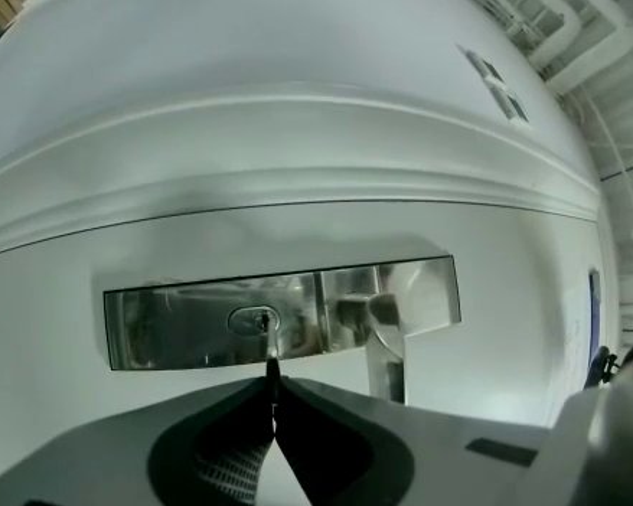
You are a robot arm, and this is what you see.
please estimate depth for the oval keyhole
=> 15.4 cm
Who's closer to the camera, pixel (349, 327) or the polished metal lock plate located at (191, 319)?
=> The polished metal lock plate located at (191, 319)
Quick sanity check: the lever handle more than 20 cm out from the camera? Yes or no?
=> No
